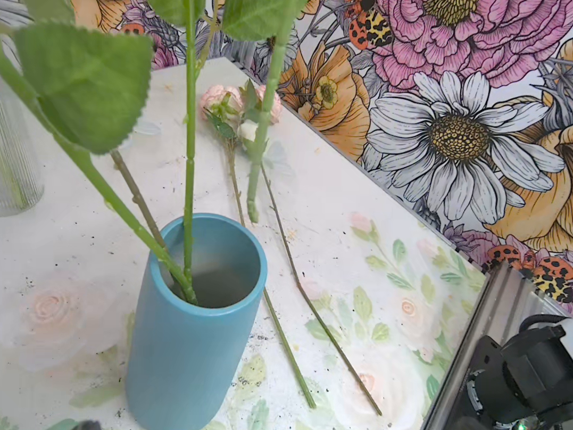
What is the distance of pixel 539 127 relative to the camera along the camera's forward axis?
0.601 m

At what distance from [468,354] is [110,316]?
19.09 inches

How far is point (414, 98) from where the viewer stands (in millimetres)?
707

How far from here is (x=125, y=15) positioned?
2.088 ft

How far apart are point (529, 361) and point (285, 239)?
1.092ft

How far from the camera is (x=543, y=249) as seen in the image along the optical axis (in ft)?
2.159

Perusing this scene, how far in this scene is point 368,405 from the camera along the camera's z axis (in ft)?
1.370

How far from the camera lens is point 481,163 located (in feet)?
2.211

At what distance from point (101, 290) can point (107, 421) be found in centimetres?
13.3

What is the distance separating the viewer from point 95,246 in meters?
0.432

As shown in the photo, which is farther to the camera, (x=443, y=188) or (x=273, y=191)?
(x=443, y=188)

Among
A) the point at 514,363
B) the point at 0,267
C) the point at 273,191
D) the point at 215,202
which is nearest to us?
the point at 0,267

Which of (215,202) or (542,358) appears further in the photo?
(215,202)

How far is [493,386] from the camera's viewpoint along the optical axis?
1.426 feet

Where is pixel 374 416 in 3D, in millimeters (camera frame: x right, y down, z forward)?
(103, 224, 411)

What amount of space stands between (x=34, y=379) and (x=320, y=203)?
45.4 cm

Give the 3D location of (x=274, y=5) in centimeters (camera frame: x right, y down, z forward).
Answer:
(-0.6, -9.6, 18.4)

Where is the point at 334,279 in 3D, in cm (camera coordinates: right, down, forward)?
(7.0, 9.1, 52.7)

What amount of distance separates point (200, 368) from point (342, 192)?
485 mm

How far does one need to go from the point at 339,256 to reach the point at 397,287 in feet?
0.332

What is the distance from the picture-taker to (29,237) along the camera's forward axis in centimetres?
41.1

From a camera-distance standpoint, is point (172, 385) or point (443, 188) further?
point (443, 188)

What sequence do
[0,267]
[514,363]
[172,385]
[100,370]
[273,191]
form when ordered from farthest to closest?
[273,191] → [514,363] → [0,267] → [100,370] → [172,385]
